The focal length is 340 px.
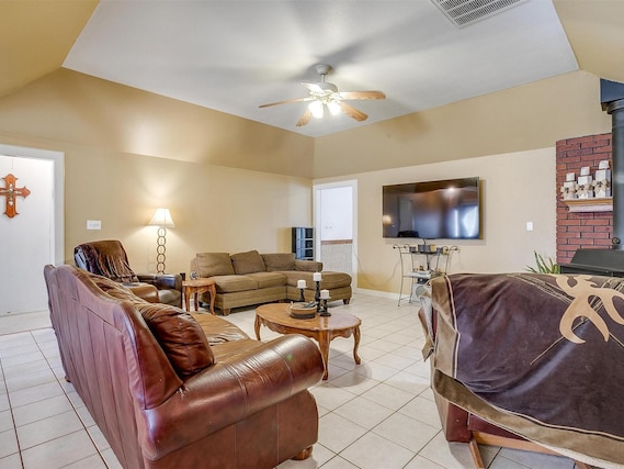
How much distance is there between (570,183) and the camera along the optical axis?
13.3ft

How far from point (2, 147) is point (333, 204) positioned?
5.70 meters

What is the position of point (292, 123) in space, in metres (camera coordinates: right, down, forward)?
(-0.33, -1.79, 5.45)

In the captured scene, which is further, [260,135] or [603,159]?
[260,135]

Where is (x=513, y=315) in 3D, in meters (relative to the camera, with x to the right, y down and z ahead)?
(0.81, 0.32, 1.37)

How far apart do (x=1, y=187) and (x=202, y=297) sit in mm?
3143

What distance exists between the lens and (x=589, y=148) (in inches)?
157

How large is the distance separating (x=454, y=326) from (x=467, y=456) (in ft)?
2.81

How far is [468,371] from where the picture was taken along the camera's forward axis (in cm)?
141

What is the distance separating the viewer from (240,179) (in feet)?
19.8

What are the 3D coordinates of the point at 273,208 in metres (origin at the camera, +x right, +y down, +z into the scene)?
(-0.75, -0.51, 6.52)

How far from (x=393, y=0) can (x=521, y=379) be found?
2598 mm

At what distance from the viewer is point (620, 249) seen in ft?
11.6

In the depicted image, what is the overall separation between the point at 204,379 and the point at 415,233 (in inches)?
187

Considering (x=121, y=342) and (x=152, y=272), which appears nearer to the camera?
(x=121, y=342)

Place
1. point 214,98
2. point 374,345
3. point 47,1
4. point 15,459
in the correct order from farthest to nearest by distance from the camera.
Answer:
point 214,98 → point 374,345 → point 47,1 → point 15,459

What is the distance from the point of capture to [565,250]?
4221 mm

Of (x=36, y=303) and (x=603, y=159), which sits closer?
(x=603, y=159)

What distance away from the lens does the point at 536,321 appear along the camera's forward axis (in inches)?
52.8

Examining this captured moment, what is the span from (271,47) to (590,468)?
3603mm

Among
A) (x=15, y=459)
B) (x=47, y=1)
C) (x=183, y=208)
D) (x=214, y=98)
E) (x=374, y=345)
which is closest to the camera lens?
(x=15, y=459)

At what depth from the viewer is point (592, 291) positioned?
1340 mm

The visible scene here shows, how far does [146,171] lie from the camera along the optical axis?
4854 millimetres
